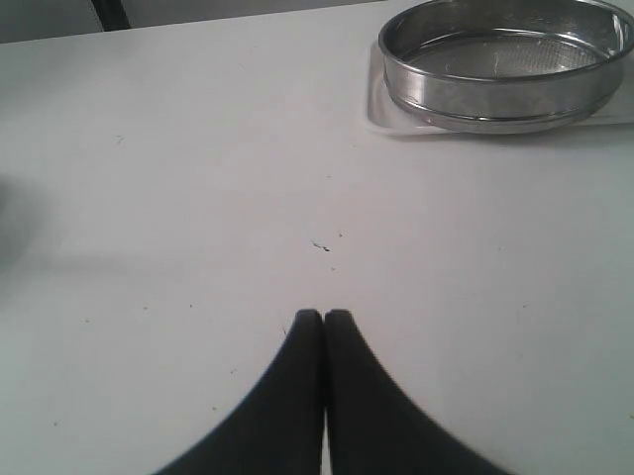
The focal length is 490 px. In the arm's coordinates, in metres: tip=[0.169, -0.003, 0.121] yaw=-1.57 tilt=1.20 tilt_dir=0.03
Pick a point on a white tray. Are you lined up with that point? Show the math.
White tray: at (386, 119)
Spot straight below the gripper: below the picture
Offset right in the picture ~ 0.053 m
Offset up in the picture ~ 0.311 m
Picture right, in the arm's axes = (cos(yaw), sin(yaw)) = (cos(-1.57), sin(-1.57)) = (0.001, -1.000)
Picture up, in the arm's axes = (-sin(yaw), cos(yaw)) = (1.000, 0.001)
Move = offset right * picture right + offset up * picture up = 0.053 * (0.001, -1.000) + 0.311 * (1.000, 0.001) = (0.311, -0.053) m
New position = tip + move = (0.169, -0.003) + (0.311, -0.053) = (0.480, -0.056) m
Length of the move = sqrt(0.311**2 + (-0.053)**2) = 0.315 m
Lined up (within 0.02 m)? 0.315 >= 0.02, so no
